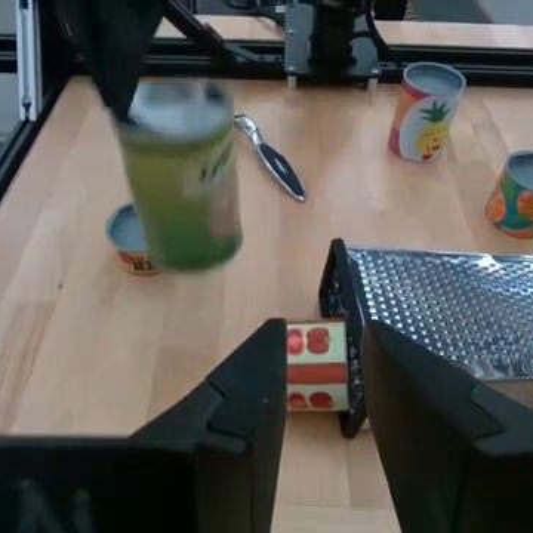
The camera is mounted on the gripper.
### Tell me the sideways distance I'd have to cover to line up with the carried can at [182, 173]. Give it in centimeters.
left 6.3 cm

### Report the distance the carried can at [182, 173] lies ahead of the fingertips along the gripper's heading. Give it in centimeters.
16.2 cm

